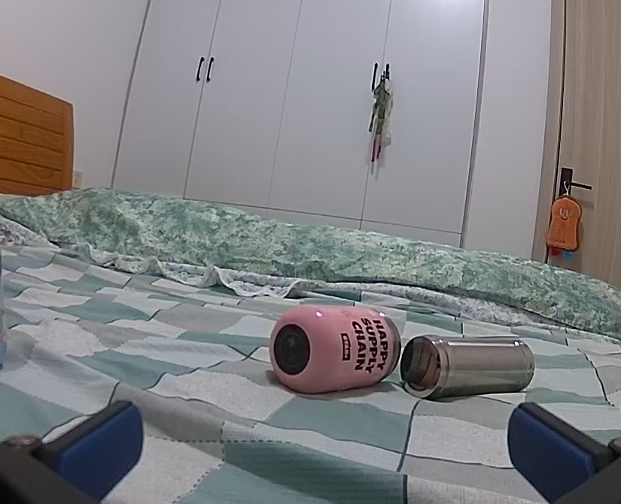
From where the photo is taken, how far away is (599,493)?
68 mm

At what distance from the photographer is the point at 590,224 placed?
7.045 ft

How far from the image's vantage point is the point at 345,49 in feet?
8.02

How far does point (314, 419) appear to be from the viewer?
0.40 m

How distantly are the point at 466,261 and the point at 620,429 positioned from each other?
0.79 metres

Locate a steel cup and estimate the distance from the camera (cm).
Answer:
(467, 369), 52.9 cm

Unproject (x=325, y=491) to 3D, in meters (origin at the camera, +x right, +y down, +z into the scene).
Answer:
(0.007, 0.113, 0.247)

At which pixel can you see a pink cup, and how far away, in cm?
(335, 347), 48.0 cm

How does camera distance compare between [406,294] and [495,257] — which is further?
[495,257]

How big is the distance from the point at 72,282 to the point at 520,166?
1881 mm

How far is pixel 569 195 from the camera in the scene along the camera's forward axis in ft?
7.13

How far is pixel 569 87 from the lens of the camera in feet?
7.16

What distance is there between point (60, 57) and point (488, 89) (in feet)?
6.16

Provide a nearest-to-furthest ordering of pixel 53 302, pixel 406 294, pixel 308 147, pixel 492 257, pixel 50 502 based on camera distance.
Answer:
1. pixel 50 502
2. pixel 53 302
3. pixel 406 294
4. pixel 492 257
5. pixel 308 147

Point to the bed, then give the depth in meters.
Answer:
[325,491], 0.247 meters

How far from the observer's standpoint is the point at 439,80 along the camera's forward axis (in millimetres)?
2328

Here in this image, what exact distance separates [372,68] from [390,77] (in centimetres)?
9.6

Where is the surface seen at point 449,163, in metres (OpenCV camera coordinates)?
(0.585, -0.378, 2.309)

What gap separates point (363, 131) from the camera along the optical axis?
7.901 feet

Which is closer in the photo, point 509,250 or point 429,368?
point 429,368
